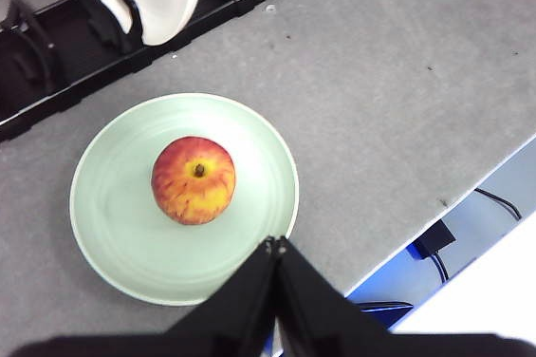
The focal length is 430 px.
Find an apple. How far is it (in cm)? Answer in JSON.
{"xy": [194, 170], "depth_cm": 35.0}
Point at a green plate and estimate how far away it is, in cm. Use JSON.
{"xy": [159, 260], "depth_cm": 37.4}
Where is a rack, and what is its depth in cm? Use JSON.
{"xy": [75, 64], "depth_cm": 44.8}
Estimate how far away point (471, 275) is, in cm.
41.0
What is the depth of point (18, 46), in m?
0.443
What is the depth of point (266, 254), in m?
0.115
